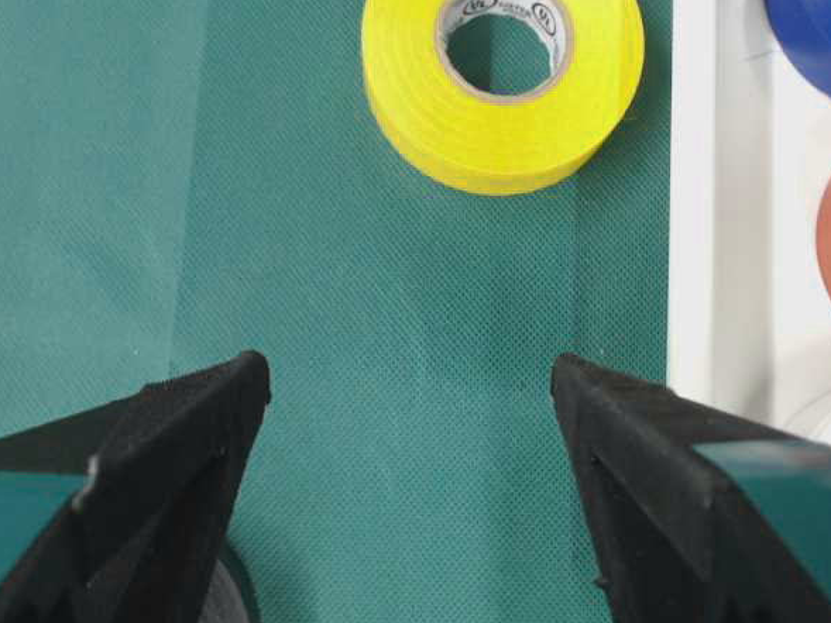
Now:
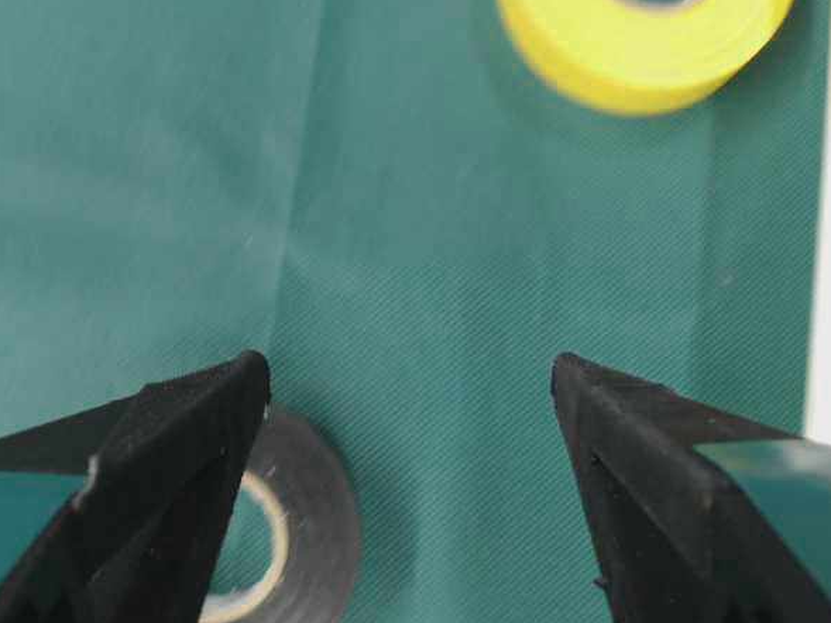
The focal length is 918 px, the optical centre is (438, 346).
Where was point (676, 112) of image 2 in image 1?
[543, 191]
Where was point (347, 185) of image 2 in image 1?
[230, 288]
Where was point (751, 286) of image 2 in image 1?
[627, 354]
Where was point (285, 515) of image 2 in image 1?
hidden
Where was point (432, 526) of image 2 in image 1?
[332, 614]
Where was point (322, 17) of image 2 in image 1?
[196, 129]
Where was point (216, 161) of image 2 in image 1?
[102, 275]
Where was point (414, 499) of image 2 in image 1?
[312, 589]
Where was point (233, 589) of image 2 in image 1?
out of view
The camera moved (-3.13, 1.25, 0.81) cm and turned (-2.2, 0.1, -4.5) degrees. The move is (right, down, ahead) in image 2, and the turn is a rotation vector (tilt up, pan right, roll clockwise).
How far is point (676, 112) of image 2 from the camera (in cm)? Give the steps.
Same point in image 1: (543, 191)
Lens distortion: small
Without the rotation = (543, 191) rotated by (2.2, -0.1, 4.5) degrees = (555, 163)
Disparity in x = 555 - 676 = -121 px
Pixels from centre = 555 - 438 = 117 px
Depth = (focal length * move right - pixels from centre * move ahead) / disparity = (918 * (-3.13) - 117 * 0.81) / (-121) = (-2873.34 - 94.77) / (-121) = -2968.11 / (-121) = 24.5 cm
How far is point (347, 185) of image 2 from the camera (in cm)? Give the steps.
Same point in image 1: (230, 288)
Lens distortion: small
Without the rotation = (230, 288) rotated by (2.2, -0.1, 4.5) degrees = (234, 236)
Disparity in x = 234 - 347 = -113 px
Pixels from centre = 234 - 438 = -204 px
Depth = (focal length * move right - pixels from centre * move ahead) / disparity = (918 * (-3.13) - (-204) * 0.81) / (-113) = (-2873.34 - (-165.24)) / (-113) = -2708.1 / (-113) = 24.0 cm
